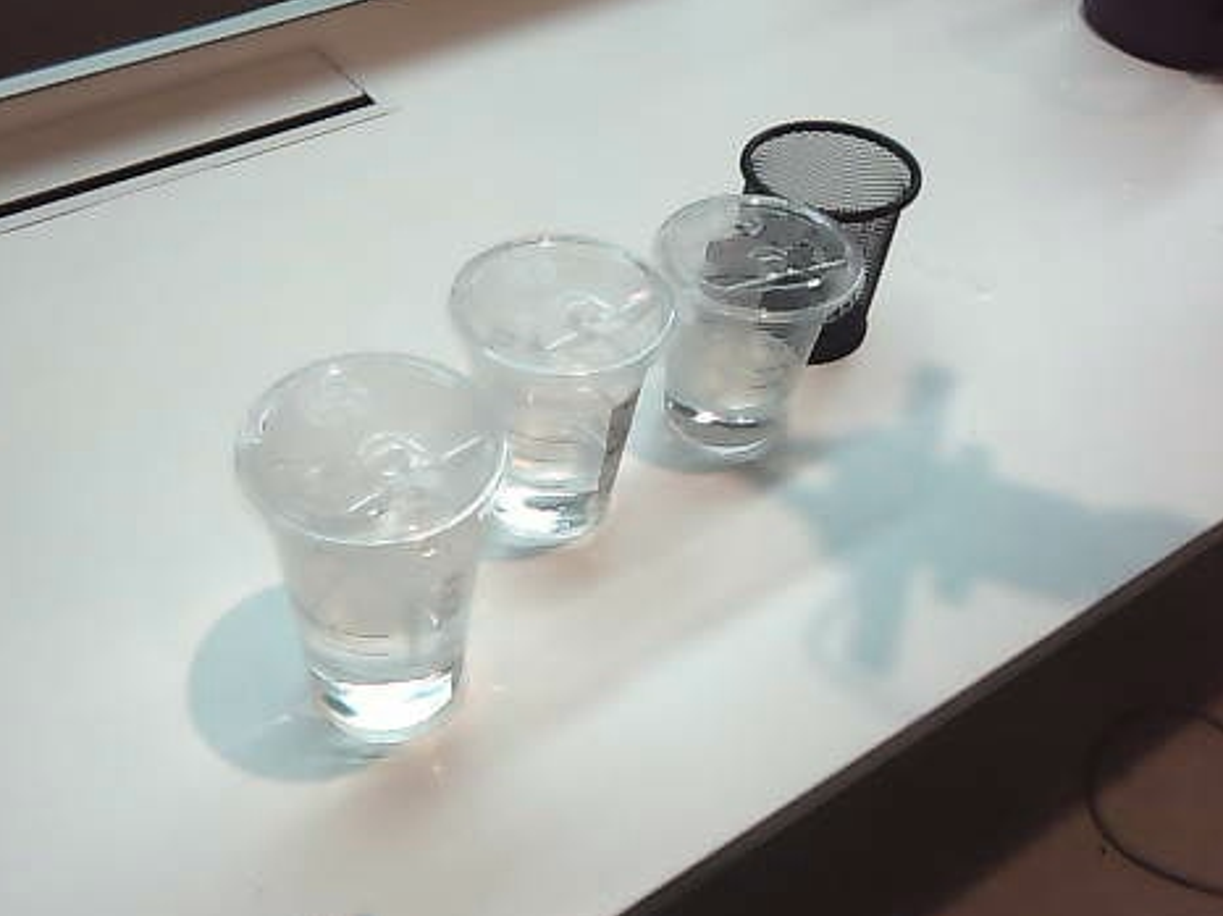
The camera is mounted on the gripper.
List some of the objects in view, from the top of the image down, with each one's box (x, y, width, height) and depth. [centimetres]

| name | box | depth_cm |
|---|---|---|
| black mesh pen holder | [740, 121, 181, 241] | 63.9 |
| clear plastic cup | [656, 194, 207, 268] | 54.0 |
| clear plastic cup | [449, 234, 223, 312] | 49.4 |
| clear plastic cup | [236, 354, 268, 389] | 40.3 |

